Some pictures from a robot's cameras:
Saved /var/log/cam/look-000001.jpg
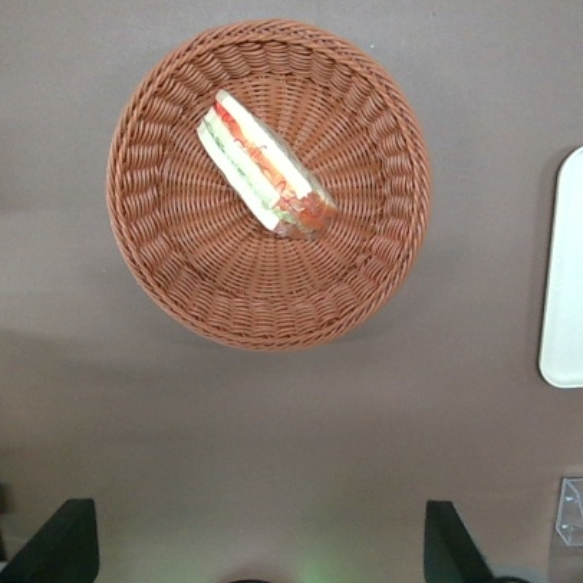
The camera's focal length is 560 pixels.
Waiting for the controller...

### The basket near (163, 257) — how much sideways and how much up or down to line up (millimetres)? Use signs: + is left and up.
127, 59

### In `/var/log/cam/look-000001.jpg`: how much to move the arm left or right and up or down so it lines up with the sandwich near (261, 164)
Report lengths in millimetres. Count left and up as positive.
22, 136

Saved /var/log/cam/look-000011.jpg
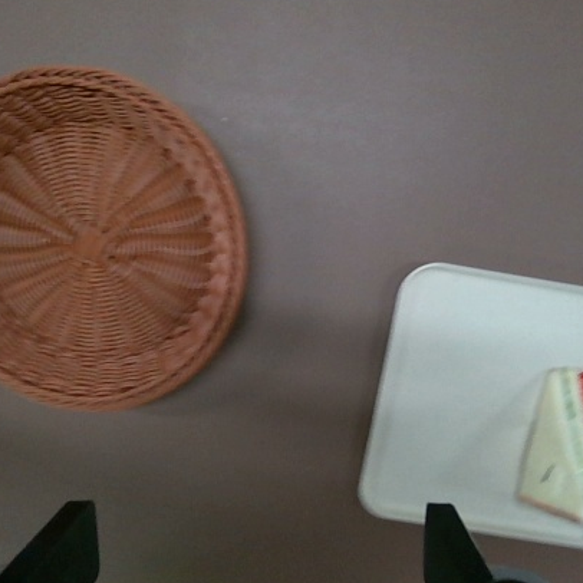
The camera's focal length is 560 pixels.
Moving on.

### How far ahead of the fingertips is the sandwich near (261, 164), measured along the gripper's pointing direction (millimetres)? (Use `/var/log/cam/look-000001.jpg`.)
309

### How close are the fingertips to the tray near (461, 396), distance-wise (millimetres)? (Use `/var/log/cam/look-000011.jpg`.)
424

